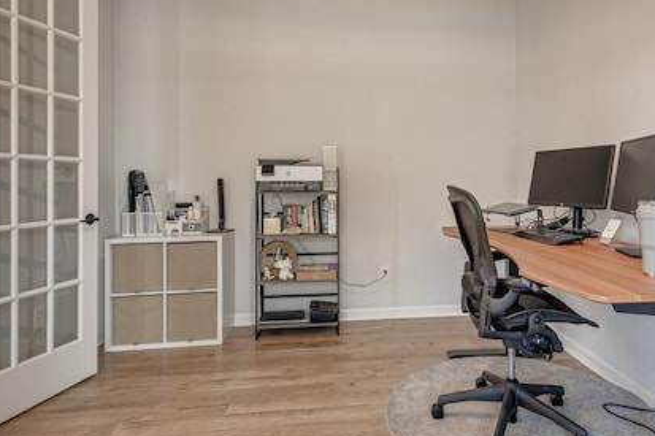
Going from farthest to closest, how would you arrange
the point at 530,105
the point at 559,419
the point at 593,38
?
the point at 530,105
the point at 593,38
the point at 559,419

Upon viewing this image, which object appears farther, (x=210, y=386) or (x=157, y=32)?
(x=157, y=32)

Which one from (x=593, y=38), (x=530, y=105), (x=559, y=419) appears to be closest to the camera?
(x=559, y=419)

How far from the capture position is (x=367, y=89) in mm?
3146

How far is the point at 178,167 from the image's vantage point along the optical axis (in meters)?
3.24

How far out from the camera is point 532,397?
169cm

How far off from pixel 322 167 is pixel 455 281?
1.44 meters

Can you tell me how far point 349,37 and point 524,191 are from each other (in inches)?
72.4

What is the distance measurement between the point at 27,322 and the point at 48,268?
263 mm

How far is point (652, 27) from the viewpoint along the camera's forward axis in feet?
5.45

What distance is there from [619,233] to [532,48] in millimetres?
1644

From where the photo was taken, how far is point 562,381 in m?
2.12

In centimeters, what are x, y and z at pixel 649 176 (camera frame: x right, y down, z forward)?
(128, -16, 143)

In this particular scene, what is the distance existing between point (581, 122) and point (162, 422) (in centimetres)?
274

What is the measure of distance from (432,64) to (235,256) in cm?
217

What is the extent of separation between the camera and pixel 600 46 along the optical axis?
2044 mm

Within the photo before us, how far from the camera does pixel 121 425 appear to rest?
206 cm

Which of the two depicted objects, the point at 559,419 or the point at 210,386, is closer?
the point at 559,419

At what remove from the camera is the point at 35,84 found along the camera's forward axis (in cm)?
225

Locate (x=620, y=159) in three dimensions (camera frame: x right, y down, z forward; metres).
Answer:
(1.37, -0.27, 1.69)

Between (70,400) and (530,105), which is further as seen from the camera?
(530,105)

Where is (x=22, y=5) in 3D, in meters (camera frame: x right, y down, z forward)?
(-1.45, -1.05, 2.15)

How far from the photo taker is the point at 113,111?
3206 mm
